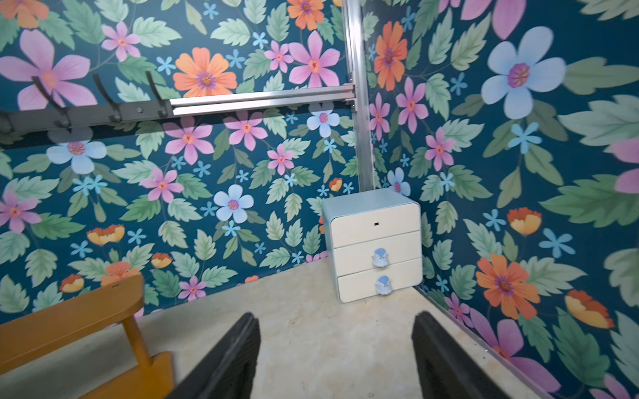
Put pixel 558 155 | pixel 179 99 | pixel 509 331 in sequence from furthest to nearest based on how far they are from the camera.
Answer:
pixel 179 99, pixel 509 331, pixel 558 155

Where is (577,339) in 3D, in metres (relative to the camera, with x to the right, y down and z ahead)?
(0.301, 0.154, 0.257)

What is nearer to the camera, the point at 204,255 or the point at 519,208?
the point at 519,208

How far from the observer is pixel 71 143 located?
1.522 feet

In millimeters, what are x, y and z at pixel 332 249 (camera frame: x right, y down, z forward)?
(25, 83, 411)

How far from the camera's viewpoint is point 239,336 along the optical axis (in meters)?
0.079

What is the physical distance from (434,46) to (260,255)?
1.813ft

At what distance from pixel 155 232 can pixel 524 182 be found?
68.6 centimetres

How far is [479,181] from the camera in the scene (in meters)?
0.337

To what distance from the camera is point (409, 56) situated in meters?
0.416

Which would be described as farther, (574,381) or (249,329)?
(574,381)

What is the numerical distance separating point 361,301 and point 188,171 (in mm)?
455

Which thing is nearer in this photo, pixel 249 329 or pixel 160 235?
pixel 249 329

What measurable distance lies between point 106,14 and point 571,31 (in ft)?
2.319

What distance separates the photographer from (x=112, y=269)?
0.526 metres

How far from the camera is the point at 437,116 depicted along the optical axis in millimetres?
382

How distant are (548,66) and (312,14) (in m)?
0.484

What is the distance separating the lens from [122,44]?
1.483ft

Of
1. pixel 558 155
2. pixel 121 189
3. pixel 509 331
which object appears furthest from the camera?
pixel 121 189

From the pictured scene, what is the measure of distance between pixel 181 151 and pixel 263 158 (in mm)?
175

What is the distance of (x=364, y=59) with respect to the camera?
550 mm

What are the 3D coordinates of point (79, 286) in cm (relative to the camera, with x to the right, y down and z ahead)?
(-51.3, 17.3, 51.6)

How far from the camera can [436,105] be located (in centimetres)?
38.0
